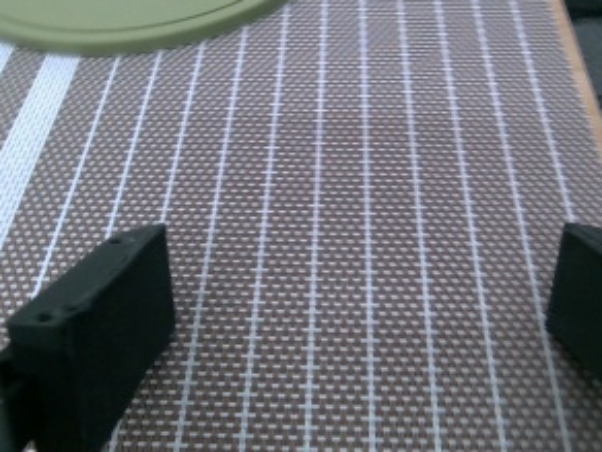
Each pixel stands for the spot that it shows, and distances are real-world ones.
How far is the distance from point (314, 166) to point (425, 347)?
5.4 centimetres

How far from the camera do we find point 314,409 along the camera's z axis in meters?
0.09

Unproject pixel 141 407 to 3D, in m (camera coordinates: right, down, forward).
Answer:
(-0.033, 0.037, 0.095)

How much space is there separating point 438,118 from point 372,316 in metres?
0.06

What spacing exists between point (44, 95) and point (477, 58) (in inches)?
5.21

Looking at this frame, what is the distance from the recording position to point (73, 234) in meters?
0.11

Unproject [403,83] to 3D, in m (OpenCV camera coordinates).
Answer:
(0.031, -0.043, 0.133)

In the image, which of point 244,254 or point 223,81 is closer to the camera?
point 244,254

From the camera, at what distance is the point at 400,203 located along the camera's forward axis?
0.11 m

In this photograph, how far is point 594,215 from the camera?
0.11 meters

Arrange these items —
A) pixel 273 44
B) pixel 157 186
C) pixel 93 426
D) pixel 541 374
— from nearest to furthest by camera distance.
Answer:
pixel 93 426, pixel 541 374, pixel 157 186, pixel 273 44

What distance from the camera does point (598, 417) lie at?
0.09m

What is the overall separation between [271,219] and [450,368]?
0.05 metres

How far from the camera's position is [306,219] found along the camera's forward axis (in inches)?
4.45

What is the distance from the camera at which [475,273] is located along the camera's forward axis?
0.10 meters

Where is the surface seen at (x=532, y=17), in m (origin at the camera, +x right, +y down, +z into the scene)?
(0.078, -0.070, 0.144)

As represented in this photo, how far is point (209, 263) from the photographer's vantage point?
109 millimetres

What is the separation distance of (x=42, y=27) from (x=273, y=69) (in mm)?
75

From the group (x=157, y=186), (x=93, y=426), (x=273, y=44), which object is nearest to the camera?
(x=93, y=426)

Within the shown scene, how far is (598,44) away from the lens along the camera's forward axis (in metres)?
1.05

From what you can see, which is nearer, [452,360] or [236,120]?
[452,360]

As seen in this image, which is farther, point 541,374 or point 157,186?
point 157,186

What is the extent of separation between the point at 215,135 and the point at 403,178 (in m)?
0.05
